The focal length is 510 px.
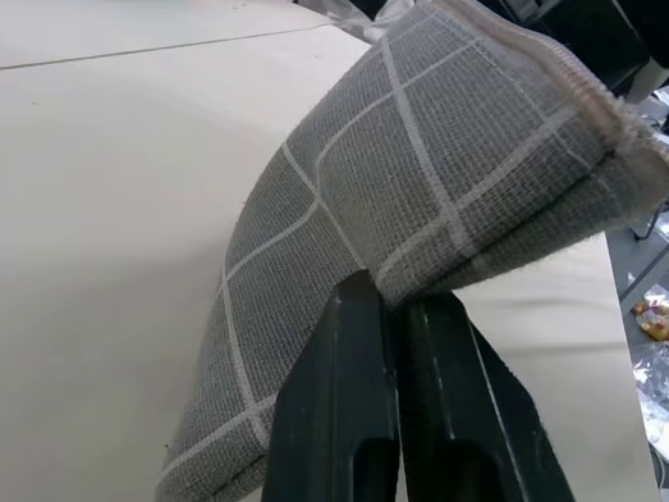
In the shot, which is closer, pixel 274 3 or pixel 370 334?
pixel 370 334

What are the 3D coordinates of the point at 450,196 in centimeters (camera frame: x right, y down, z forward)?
(1.8, -0.8, 7.8)

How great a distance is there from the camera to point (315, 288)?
10.8 centimetres

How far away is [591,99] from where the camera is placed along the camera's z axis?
68 mm

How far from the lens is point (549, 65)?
0.078 metres

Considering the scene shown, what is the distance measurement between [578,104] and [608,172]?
1.1cm

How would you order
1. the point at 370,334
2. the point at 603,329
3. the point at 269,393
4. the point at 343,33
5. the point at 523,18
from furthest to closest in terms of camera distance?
the point at 343,33 > the point at 603,329 > the point at 523,18 > the point at 269,393 > the point at 370,334

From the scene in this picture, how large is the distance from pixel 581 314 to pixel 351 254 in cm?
28.3

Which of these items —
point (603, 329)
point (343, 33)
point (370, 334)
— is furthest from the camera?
point (343, 33)

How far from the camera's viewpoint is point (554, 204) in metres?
0.070

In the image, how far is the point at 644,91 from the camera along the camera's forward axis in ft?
0.661

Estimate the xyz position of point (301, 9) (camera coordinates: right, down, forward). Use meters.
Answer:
(-0.053, -0.381, 0.802)

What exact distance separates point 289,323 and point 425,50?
0.224 ft

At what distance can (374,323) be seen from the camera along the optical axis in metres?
0.070

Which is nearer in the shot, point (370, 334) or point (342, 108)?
point (370, 334)

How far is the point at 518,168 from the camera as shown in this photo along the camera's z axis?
0.071 metres

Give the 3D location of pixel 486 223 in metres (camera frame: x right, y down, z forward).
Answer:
(0.022, -0.004, 0.072)

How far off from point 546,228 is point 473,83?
0.114 ft

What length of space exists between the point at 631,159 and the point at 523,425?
0.121ft

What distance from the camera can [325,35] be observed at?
2.367 feet

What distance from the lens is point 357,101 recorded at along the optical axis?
12.4 centimetres

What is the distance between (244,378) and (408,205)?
0.164ft

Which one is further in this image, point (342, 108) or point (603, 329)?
point (603, 329)
